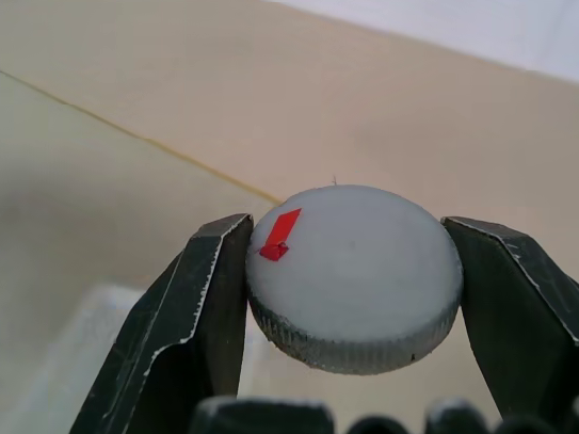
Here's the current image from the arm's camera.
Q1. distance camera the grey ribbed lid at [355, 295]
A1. I'd estimate 3.2 in.

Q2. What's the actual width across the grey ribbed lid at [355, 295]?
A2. Something like 1.7 in.

